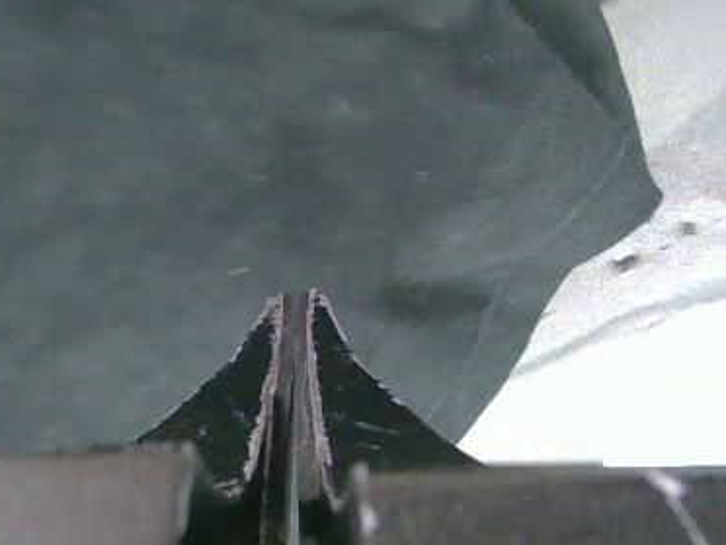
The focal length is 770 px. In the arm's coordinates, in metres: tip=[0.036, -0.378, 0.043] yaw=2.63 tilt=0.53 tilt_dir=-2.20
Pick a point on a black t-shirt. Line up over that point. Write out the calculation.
Black t-shirt: pixel (71, 53)
Spot straight below the gripper: (284, 249)
Error right in the image ≈ -0.045 m
Error up in the image ≈ 0.047 m
Image right, in the arm's axes = (cos(yaw), sin(yaw)) = (cos(2.63), sin(2.63)) = (-0.872, 0.490)
Image up, in the arm's axes = (-sin(yaw), cos(yaw)) = (-0.490, -0.872)
Move = error right × image right + error up × image up = -0.045 × (-0.872, 0.490) + 0.047 × (-0.490, -0.872) = (0.016, -0.063) m
Goal = tip + move = (0.036, -0.378) + (0.016, -0.063) = (0.052, -0.441) m
Distance to move = √(0.016² + (-0.063)²) = 0.065 m
Lined up before moving (within 0.02 m)? 0.065 ≥ 0.02, so no
